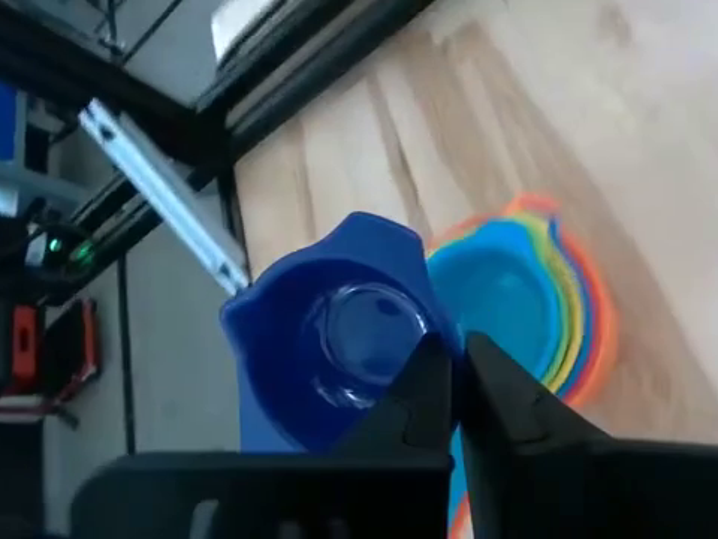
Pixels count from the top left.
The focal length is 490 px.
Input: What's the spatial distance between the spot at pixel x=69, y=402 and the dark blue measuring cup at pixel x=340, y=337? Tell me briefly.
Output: About 243.1 centimeters, straight-line.
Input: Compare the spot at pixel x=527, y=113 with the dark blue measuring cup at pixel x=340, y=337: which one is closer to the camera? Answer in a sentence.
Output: The closer one is the dark blue measuring cup at pixel x=340, y=337.
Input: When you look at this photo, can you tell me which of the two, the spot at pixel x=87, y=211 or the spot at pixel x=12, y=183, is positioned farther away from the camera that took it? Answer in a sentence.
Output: I think the spot at pixel x=12, y=183.
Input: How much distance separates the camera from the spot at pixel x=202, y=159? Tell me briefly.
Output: Around 38.8 centimeters.
